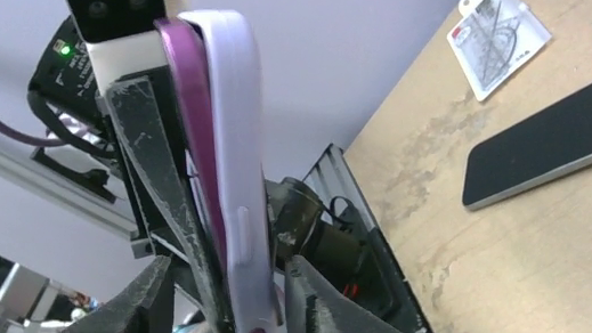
Q: Say whether the phone at pixel (590, 126) is left of the gripper.
A: No.
Q: Suppose you drive the end effector forward by 100 millimeters. Would you still come up short of the phone at pixel (590, 126)?
A: Yes.
